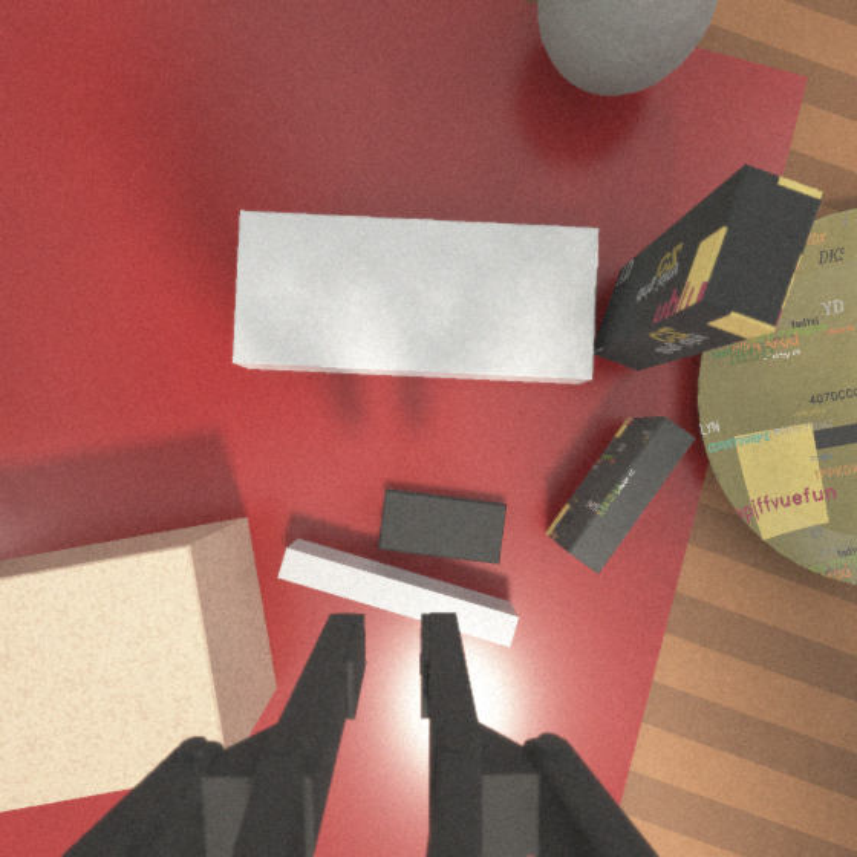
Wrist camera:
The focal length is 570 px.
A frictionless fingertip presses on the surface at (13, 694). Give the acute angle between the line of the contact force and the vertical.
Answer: 0 deg
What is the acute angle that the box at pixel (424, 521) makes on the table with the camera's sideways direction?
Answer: 7 deg
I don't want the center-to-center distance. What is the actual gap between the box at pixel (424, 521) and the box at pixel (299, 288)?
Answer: 49 millimetres
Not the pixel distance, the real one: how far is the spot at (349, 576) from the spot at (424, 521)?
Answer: 39 millimetres
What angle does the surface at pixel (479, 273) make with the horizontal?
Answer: 0 deg
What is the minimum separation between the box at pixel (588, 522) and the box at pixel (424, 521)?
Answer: 19 millimetres
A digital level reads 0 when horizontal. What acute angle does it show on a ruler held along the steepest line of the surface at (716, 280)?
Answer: 2 deg
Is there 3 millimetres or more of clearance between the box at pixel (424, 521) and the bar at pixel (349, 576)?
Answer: yes
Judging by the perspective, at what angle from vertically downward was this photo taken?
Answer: 1 deg
